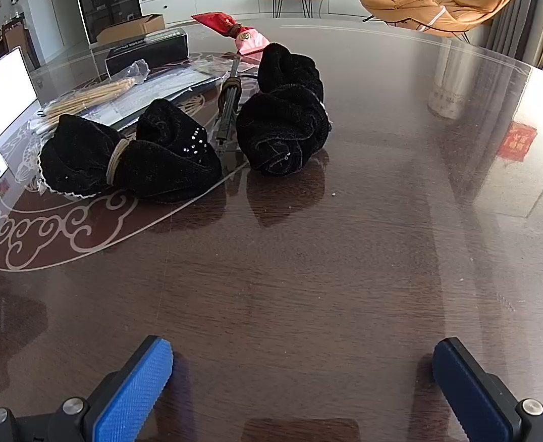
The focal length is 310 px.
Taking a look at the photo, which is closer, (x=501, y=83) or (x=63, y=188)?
(x=63, y=188)

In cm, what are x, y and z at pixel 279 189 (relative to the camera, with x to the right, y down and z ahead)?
(0.4, -1.9, 18.4)

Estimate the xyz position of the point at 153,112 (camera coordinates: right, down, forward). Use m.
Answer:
(-0.075, -0.069, 0.181)

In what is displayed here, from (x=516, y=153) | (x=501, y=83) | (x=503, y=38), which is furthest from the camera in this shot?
(x=503, y=38)

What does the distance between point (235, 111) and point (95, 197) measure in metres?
0.113

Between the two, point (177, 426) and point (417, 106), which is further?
point (417, 106)

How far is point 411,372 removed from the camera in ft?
0.361

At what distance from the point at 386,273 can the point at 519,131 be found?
24.1 cm

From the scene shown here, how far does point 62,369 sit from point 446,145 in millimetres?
288

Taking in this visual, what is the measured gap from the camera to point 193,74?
292 mm

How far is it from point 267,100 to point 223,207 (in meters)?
0.066

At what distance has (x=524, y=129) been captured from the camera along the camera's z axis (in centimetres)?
23.8

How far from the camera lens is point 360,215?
0.551 feet

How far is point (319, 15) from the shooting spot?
2276 mm

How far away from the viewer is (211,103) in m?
0.264

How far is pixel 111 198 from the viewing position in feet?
0.629

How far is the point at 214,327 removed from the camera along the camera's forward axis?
131mm

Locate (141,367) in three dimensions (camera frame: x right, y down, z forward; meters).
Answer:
(-0.046, 0.048, 0.093)

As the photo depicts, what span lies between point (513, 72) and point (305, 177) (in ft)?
1.502

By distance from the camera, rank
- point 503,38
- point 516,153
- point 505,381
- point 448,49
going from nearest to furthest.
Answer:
point 505,381 < point 516,153 < point 448,49 < point 503,38

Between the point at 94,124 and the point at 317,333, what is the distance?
0.177 m

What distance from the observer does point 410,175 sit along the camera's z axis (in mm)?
189

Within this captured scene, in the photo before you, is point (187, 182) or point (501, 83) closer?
point (187, 182)
